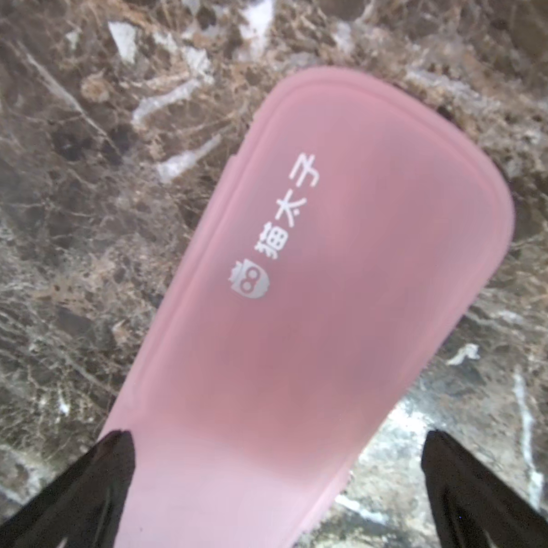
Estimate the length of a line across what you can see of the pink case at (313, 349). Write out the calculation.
Real size ≈ 7.2 cm
Edges: (177, 271), (398, 399)
Apparent size = √((398 - 177)² + (399 - 271)²) = 255 px
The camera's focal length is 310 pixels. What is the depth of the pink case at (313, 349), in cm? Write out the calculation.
Distance = focal length · real size / apparent size = 310 · 7.2 / 255 = 8.8 cm
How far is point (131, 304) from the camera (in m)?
0.108
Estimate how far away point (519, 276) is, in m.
0.098
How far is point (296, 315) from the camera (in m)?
0.084
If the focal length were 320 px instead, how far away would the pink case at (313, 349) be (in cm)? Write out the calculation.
Distance = focal length · real size / apparent size = 320 · 7.2 / 255 = 9.0 cm
